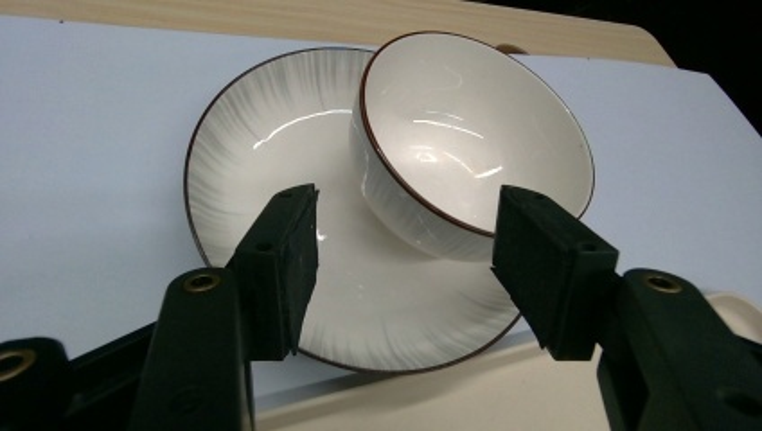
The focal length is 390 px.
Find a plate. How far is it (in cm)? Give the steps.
Pixel: (408, 309)
Edges: (241, 74), (409, 371)
Apparent size = sqrt((409 - 241)**2 + (371 - 74)**2) = 341 px
Actual size ~ 16.3 cm
Distance from the camera = focal length * actual size / apparent size = 390 * 16.3 / 341 = 18.6 cm
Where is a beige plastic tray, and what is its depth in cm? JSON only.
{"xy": [509, 390], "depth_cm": 19.2}
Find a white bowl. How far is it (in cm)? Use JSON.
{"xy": [466, 130], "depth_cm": 22.4}
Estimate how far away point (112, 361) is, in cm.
6.6
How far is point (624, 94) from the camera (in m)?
0.354
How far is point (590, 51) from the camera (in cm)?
42.8
